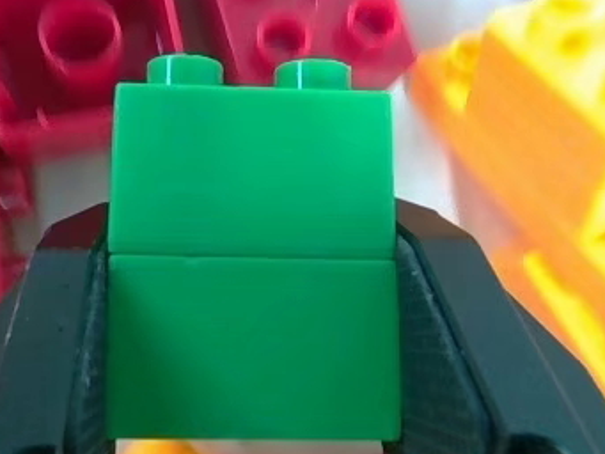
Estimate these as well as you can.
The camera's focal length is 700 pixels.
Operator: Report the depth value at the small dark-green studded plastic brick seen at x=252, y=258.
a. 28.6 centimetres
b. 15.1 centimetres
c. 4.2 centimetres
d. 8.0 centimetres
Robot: d.
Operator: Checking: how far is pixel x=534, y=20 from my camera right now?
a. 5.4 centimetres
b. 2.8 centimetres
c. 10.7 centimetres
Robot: c.
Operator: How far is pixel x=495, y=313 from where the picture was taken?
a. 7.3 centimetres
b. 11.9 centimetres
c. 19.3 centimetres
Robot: a.
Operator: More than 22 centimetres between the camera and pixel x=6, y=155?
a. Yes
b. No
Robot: b.
